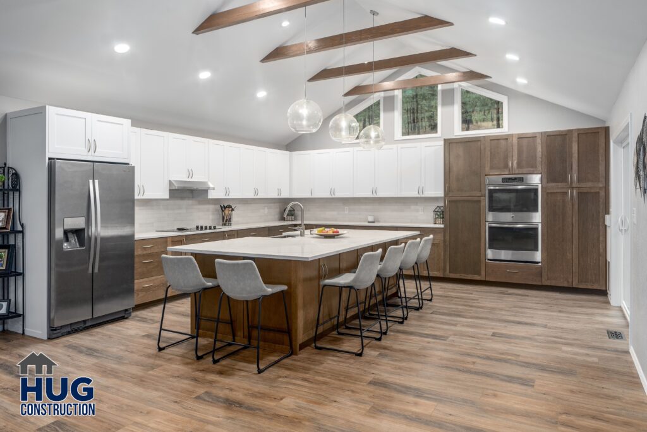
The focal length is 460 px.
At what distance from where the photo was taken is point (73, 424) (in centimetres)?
263

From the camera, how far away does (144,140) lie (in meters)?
5.84

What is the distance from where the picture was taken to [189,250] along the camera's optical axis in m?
4.14

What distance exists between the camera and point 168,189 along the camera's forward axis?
622cm

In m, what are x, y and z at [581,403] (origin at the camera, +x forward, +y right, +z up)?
(2.85, 1.61, -1.17)

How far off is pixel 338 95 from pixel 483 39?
3.84m

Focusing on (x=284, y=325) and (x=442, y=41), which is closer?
(x=284, y=325)

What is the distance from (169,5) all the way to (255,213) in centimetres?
449

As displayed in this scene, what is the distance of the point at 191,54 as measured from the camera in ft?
17.4

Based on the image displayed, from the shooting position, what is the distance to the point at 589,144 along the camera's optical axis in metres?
6.18

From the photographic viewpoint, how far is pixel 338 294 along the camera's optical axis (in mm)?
4453

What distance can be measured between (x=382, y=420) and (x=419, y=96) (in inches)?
249

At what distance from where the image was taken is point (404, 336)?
4.29 m

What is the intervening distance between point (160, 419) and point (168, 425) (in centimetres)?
11

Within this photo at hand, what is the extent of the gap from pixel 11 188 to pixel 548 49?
5142mm

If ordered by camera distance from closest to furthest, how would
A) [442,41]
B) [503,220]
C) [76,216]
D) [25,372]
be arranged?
[25,372] → [76,216] → [442,41] → [503,220]

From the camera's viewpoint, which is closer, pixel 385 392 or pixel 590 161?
pixel 385 392

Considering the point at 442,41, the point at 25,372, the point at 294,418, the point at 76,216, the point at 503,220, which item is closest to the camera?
the point at 294,418

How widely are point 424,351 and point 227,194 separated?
4.40 meters

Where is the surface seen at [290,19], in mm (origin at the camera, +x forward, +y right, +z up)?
(5543, -395, 2385)

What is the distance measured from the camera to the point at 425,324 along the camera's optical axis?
15.5ft

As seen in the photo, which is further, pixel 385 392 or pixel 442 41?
pixel 442 41

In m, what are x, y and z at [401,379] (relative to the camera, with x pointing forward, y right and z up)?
(3.26, 0.56, -1.16)
